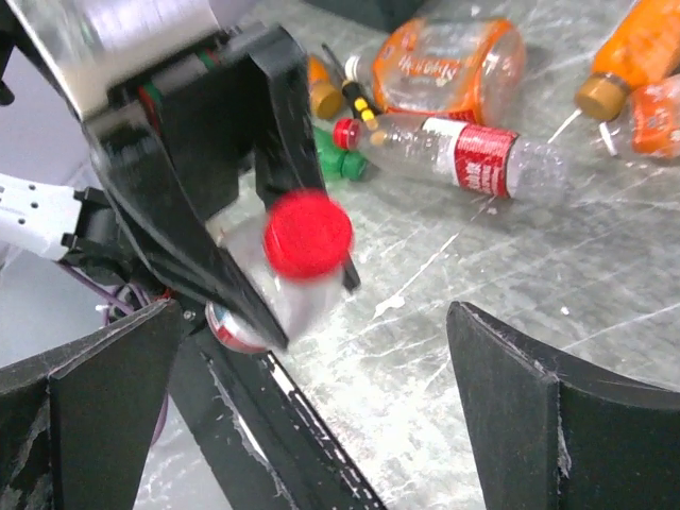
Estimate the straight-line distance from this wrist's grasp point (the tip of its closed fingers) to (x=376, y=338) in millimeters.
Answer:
302

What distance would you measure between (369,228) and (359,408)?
0.180m

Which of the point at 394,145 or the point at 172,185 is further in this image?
the point at 394,145

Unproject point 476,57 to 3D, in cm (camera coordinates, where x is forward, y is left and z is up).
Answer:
(44.6, -13.2, 19.1)

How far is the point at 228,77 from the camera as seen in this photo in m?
0.169

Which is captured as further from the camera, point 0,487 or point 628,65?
point 628,65

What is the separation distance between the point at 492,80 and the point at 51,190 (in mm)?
425

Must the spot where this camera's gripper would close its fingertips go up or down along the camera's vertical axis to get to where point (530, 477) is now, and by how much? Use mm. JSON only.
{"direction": "down", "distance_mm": 25}

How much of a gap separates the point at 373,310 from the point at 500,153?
18.5 centimetres

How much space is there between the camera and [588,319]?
378mm

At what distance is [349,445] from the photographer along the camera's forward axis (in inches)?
16.39

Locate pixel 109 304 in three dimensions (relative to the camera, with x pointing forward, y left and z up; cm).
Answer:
(58.5, 29.6, -6.3)

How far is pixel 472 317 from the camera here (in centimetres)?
12.6

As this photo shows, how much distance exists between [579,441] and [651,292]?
0.363 m

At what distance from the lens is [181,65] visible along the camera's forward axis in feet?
0.524

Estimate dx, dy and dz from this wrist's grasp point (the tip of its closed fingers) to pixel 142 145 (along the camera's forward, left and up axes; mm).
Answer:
(1, 57, 54)

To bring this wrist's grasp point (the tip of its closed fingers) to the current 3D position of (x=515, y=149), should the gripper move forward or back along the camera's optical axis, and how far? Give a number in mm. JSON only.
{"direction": "forward", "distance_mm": 230}

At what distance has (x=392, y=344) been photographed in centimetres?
43.3

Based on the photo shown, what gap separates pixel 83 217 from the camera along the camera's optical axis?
438 mm

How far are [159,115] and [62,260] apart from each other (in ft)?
1.152

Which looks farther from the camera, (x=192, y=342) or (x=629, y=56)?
(x=192, y=342)

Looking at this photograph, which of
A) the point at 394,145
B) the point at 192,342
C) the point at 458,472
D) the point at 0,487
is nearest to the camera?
the point at 0,487

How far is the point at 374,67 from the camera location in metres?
0.497

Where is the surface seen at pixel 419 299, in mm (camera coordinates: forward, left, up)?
(439, -75, -42)

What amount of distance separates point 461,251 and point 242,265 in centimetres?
28.8

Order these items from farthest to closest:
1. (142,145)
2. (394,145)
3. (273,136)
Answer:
(394,145) → (273,136) → (142,145)

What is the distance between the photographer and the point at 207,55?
164 millimetres
